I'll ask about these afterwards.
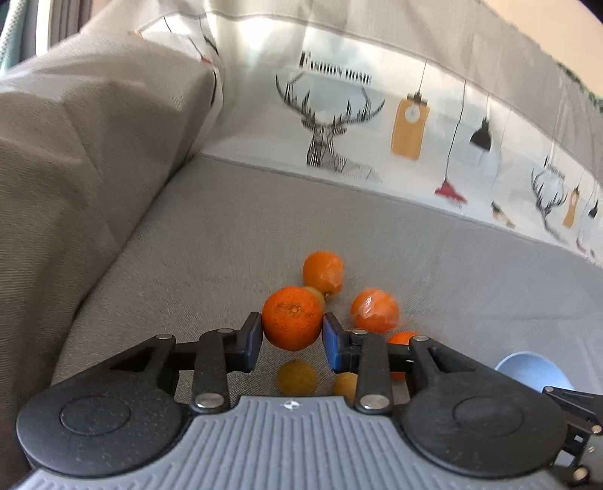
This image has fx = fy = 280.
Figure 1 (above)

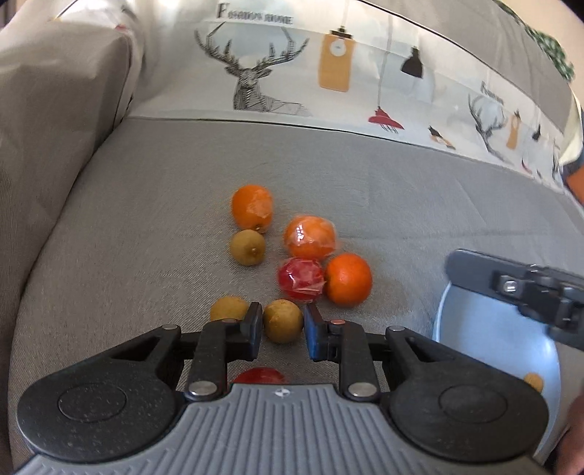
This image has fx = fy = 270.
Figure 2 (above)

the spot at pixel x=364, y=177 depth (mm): 318
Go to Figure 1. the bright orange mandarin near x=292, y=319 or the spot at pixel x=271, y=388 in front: bright orange mandarin near x=292, y=319
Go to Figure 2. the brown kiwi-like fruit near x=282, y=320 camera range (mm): 141
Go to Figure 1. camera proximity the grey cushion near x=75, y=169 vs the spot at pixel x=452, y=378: spot at pixel x=452, y=378
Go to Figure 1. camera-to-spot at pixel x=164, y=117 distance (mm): 201
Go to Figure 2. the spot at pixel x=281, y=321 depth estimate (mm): 141
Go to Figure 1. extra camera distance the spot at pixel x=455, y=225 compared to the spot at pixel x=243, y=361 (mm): 288
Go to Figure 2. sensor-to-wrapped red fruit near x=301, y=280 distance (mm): 180
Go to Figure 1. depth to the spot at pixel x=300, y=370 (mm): 163
